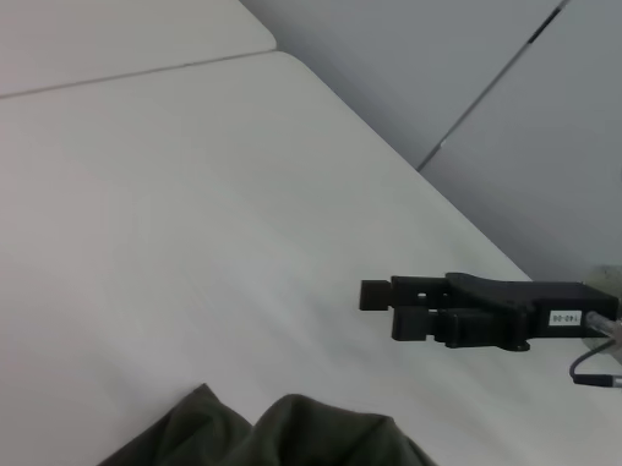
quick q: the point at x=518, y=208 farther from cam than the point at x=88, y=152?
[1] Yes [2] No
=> [1] Yes
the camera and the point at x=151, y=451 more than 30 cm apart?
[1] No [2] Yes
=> [2] Yes
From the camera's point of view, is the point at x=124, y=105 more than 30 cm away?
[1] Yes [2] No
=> [1] Yes
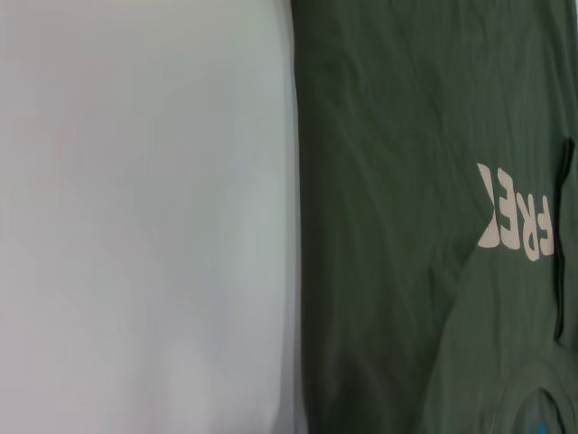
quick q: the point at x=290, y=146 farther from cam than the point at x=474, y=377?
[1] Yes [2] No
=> [2] No
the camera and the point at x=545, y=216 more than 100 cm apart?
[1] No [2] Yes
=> [1] No
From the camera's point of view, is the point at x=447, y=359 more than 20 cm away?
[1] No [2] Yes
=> [2] Yes
